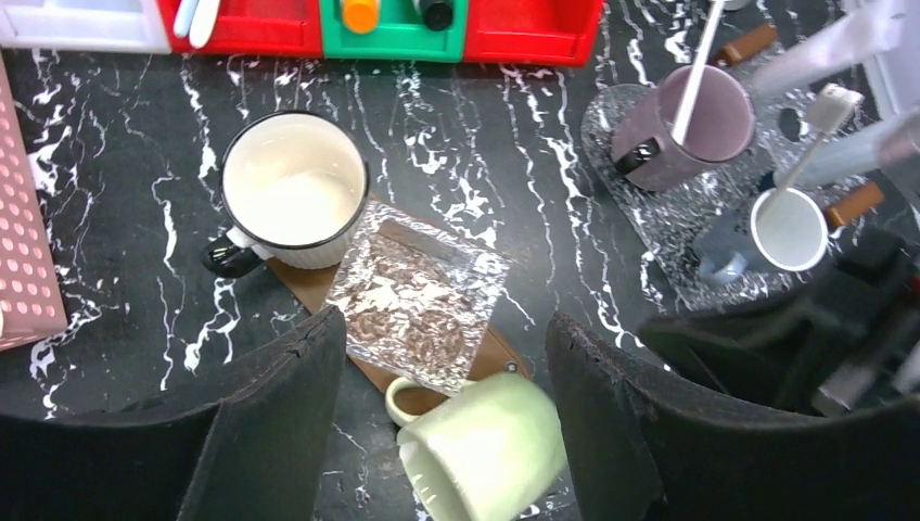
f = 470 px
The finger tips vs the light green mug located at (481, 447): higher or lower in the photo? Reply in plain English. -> The finger tips are higher in the photo.
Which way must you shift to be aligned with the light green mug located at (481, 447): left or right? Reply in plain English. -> That's right.
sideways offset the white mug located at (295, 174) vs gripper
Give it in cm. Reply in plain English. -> For the white mug located at (295, 174): 9.2 cm left.
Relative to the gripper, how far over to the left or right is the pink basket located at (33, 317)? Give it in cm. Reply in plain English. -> Just about 28.2 cm left.
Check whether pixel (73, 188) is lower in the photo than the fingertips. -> No.
